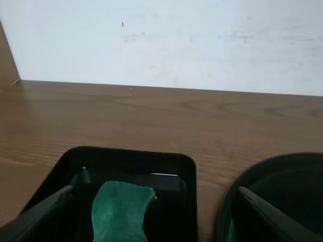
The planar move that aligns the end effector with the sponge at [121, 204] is 4 centimeters left and 12 centimeters down.
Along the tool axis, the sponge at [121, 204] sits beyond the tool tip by 11 centimeters.
